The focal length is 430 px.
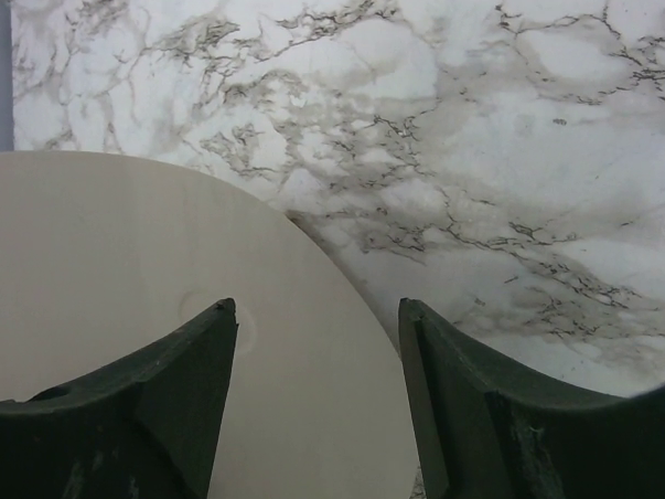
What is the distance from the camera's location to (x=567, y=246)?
0.229m

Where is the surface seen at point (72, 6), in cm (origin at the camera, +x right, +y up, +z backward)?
(-29.5, 27.6, -48.8)

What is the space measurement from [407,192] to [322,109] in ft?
0.294

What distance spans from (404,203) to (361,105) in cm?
7.4

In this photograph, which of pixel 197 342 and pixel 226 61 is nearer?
pixel 197 342

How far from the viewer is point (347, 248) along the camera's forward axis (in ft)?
1.009

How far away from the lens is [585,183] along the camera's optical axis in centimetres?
22.2

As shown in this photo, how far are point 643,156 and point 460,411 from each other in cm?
19.3

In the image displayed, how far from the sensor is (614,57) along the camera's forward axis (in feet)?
0.690

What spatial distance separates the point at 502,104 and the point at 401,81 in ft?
0.216

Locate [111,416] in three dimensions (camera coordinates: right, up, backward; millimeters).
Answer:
(-34, -26, -67)

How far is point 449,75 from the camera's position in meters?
0.257

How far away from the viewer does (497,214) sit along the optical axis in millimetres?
248

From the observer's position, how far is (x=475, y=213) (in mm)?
255

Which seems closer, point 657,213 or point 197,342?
point 197,342

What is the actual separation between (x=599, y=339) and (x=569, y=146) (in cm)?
10.3

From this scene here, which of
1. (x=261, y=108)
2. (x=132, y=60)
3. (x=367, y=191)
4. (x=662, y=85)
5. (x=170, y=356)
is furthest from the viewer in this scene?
(x=132, y=60)

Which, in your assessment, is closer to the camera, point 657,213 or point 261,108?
point 657,213

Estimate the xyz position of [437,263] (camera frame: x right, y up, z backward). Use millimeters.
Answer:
(66, -9, -271)

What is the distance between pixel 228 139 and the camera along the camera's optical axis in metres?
0.365

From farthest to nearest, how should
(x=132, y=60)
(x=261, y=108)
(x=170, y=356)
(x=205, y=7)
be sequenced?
1. (x=132, y=60)
2. (x=205, y=7)
3. (x=261, y=108)
4. (x=170, y=356)

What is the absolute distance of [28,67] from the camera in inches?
22.12

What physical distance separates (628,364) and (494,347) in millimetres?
67
